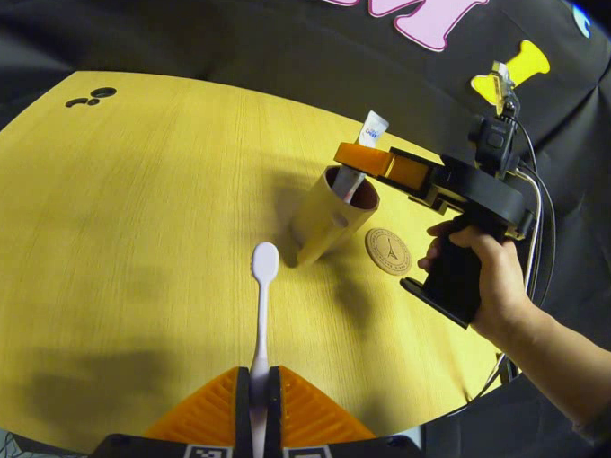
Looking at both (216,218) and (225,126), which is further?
(225,126)

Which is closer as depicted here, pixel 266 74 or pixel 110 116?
pixel 110 116

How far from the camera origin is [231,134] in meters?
0.471

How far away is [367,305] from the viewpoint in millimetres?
363

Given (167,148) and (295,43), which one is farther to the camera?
(295,43)

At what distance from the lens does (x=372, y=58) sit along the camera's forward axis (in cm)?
52.3

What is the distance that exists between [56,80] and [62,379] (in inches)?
27.97

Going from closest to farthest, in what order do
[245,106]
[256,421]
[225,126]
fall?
[256,421] < [225,126] < [245,106]

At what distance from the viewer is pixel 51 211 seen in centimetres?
24.4

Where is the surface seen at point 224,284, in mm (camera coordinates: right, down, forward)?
(-87, 68, 295)

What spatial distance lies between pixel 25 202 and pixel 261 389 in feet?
1.209

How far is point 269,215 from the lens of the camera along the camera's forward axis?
387mm

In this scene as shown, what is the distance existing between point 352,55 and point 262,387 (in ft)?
2.179

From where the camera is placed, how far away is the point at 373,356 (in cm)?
31.7

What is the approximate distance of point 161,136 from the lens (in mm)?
396

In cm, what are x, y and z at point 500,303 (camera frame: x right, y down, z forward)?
(16.3, 6.5, 19.0)

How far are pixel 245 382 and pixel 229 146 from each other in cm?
42.0

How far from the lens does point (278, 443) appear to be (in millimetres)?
70

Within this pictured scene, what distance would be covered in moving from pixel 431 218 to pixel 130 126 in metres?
0.613

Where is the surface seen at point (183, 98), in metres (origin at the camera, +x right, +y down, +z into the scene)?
(-0.234, -0.309, 0.493)

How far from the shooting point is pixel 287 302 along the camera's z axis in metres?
0.316

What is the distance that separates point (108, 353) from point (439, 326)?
452 mm

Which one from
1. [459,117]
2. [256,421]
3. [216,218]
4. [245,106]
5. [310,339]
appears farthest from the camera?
[459,117]
